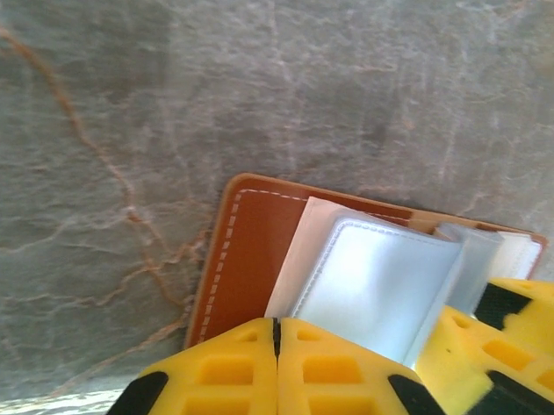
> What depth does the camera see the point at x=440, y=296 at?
0.111m.
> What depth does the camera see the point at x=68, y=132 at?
0.061m.
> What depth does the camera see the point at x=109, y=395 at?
0.085m.
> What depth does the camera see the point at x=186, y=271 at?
0.082m.
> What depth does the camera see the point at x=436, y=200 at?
0.116m.
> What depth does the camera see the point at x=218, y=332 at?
0.090m.
